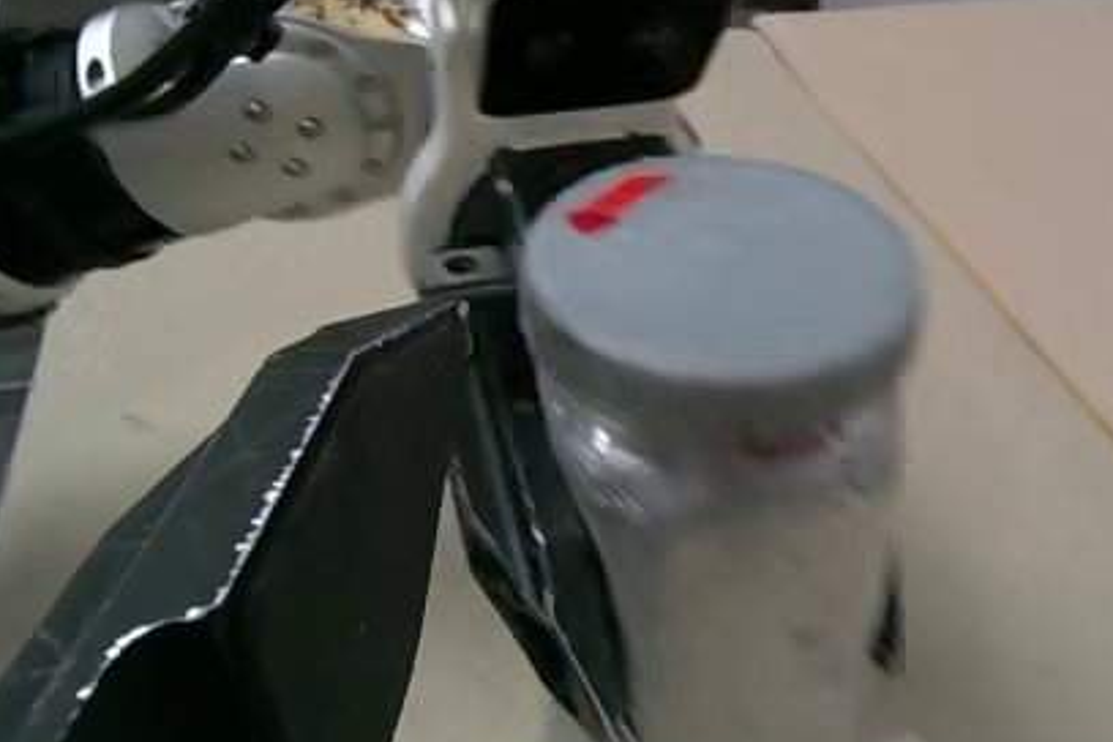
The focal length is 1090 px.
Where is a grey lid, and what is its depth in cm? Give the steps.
Pixel: (696, 285)
Endpoints: (522, 290), (917, 290)
Apparent size = 917 - 522 = 395 px
Actual size: about 4.4 cm
Distance = focal length * actual size / apparent size = 1090 * 4.4 / 395 = 12.1 cm
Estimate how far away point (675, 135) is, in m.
0.21
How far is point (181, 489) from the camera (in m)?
0.07
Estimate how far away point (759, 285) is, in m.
0.12
